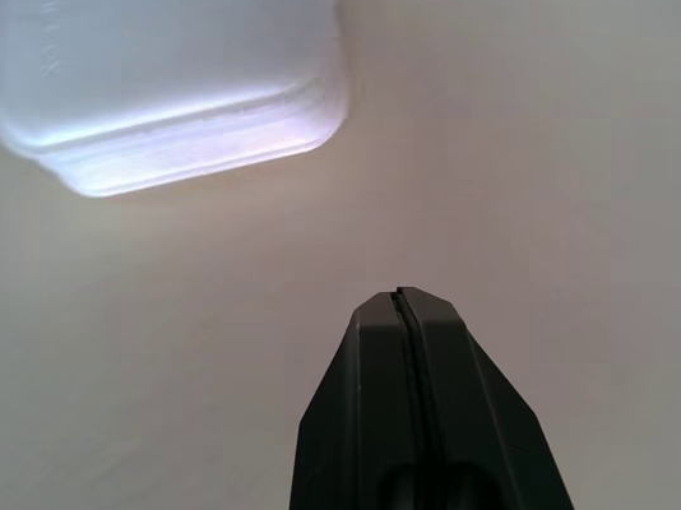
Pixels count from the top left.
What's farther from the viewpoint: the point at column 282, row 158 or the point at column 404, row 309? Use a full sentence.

In this photo, of the point at column 282, row 158 and the point at column 404, row 309, the more distant one is the point at column 282, row 158.

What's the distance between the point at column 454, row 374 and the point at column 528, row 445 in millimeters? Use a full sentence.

The point at column 528, row 445 lies at a distance from the point at column 454, row 374 of about 12 millimetres.

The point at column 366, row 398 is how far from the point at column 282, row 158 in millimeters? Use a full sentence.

Taking depth into account, the point at column 282, row 158 and the point at column 366, row 398 are 95 millimetres apart.

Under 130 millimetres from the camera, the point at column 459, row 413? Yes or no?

Yes

